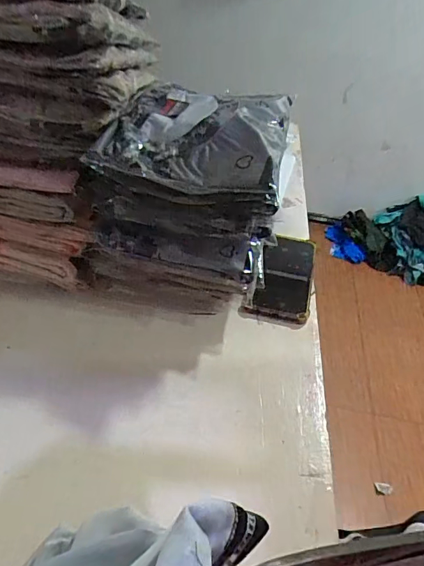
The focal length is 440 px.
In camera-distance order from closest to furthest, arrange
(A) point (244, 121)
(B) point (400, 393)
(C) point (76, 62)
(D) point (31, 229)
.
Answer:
(C) point (76, 62), (A) point (244, 121), (D) point (31, 229), (B) point (400, 393)

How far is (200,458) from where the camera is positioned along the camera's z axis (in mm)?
401

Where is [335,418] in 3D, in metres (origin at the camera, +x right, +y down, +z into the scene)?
(0.411, 0.449, 1.468)

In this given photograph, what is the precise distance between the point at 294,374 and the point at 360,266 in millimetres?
1709

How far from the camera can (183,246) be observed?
46.8cm

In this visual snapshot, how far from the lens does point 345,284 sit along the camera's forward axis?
6.481 feet

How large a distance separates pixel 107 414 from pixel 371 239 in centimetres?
187.1

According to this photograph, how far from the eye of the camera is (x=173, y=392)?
17.71 inches

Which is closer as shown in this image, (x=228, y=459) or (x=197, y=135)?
(x=228, y=459)

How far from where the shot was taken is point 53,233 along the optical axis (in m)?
0.495

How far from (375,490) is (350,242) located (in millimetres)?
1140

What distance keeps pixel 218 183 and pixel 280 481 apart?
0.276 meters

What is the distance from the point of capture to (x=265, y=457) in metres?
0.407

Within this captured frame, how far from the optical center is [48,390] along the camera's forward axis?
43.2cm

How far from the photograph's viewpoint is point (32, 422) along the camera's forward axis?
40.4cm

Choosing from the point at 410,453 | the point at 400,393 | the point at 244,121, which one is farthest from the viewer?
the point at 400,393

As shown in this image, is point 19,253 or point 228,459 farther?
point 19,253

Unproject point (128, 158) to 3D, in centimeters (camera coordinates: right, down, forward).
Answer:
(-8.0, -12.0, 42.3)

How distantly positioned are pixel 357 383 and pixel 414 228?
33.57 inches

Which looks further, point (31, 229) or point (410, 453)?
point (410, 453)

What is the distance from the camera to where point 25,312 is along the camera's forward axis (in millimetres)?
506

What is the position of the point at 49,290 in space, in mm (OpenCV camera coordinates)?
(-193, 9, 524)

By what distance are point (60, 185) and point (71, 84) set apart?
99 millimetres
